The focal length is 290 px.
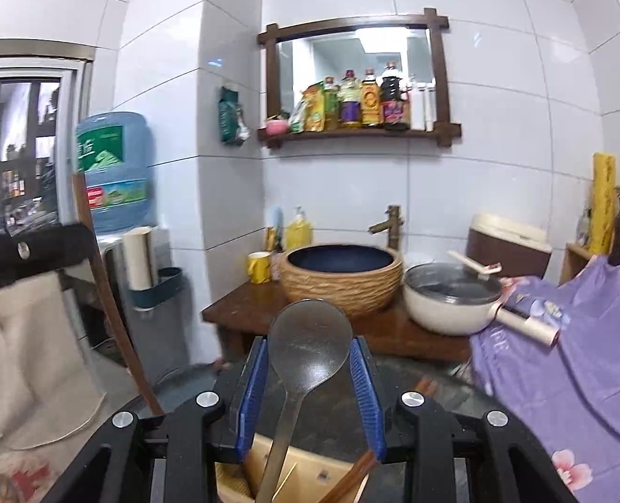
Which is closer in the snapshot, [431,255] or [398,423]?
[398,423]

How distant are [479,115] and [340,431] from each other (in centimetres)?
108.5

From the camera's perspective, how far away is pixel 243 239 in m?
1.100

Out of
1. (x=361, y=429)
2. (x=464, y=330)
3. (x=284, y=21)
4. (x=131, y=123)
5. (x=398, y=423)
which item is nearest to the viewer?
(x=398, y=423)

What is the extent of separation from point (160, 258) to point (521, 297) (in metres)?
1.108

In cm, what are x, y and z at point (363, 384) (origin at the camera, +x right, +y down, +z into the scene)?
(1.9, 4.6, 9.2)

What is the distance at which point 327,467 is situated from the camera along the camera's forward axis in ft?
0.695

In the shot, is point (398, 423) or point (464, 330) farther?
point (464, 330)

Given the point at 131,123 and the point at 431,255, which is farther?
the point at 431,255

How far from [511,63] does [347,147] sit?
2.569 ft

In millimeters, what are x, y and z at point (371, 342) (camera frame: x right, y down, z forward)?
(155, 226, 691)

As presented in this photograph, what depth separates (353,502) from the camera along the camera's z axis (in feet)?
0.543

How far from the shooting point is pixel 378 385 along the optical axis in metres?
0.085

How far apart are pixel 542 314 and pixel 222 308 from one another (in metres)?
0.921

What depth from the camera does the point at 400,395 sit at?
0.254 ft

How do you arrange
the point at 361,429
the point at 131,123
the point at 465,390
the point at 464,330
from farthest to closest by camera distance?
the point at 131,123 → the point at 464,330 → the point at 465,390 → the point at 361,429

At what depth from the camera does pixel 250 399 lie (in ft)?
0.269

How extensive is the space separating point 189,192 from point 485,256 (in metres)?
0.941

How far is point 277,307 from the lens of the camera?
896 millimetres

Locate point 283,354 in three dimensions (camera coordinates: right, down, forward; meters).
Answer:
(-0.011, 0.045, 0.121)

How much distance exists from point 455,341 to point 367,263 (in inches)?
16.86

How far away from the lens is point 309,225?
1168 millimetres

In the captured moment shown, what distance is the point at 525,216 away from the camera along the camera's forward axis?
0.879 metres
